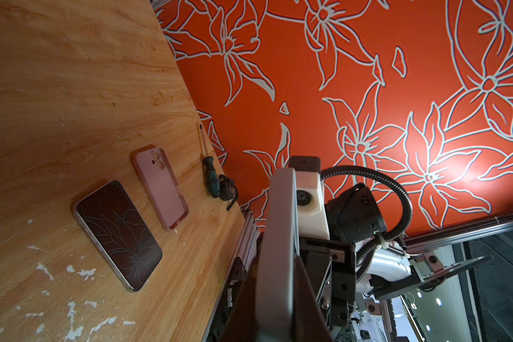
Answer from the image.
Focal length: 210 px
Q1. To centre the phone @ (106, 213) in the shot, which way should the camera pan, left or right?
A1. Left.

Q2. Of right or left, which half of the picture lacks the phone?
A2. Right.

